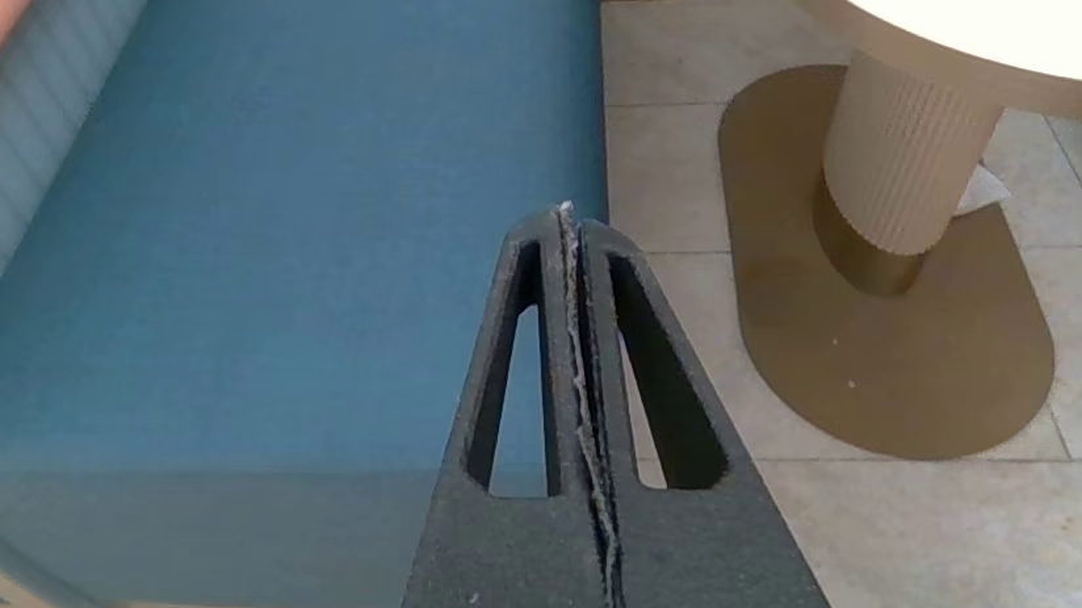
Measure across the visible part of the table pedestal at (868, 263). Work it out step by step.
Real span ≈ 38.4 cm
Opposite edges: (738, 292), (1009, 233)
Span in the image = √((1009 − 738)² + (292 − 233)²) = 277 px
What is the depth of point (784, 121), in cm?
131.1
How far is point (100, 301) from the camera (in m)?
0.65
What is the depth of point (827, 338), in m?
1.07
